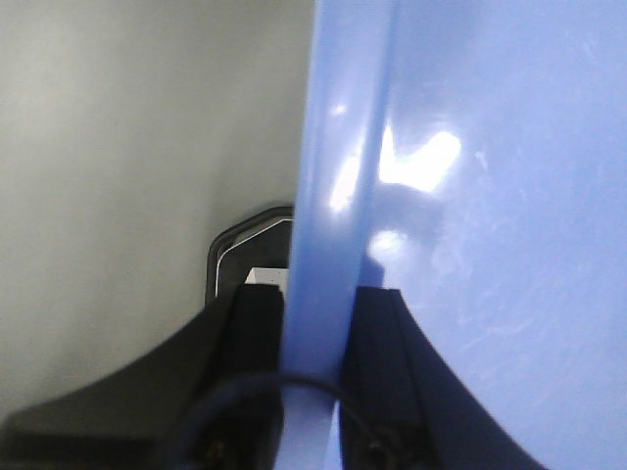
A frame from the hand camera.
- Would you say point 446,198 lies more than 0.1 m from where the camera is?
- yes
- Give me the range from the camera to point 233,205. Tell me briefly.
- Roughly 1.000 m from the viewpoint.
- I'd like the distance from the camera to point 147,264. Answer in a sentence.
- I'd say 0.968 m.
